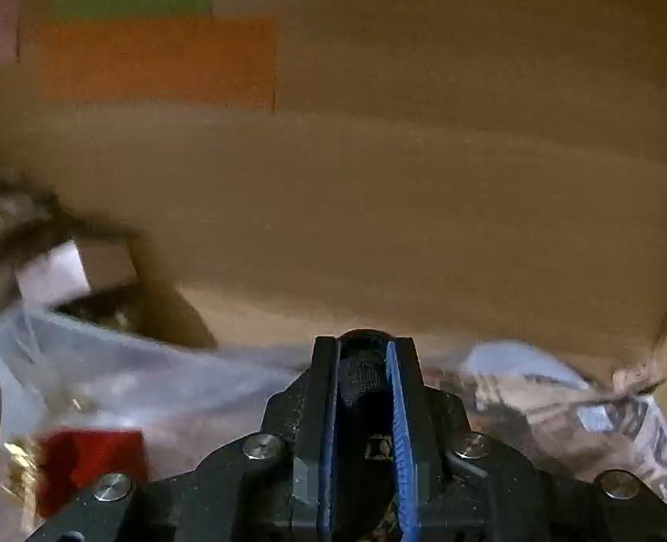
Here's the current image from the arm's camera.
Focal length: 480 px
What's the range from the camera to the point at (517,333)? Spell it out.

Thirty-five centimetres.

What's the distance to the point at (260,185) from the camera position? Spell it out.

Thirty-three centimetres.

Tell me if the point at (12,342) is farther away than the point at (112,234).

No.

Find the depth of the point at (129,132). Spell it out.

Thirty-three centimetres.

How far is the point at (622,405) away from the point at (112,234)? Spell it out.

Forty-four centimetres.

Need to know the nearer one: the point at (622,405) or the point at (36,421).

The point at (36,421).

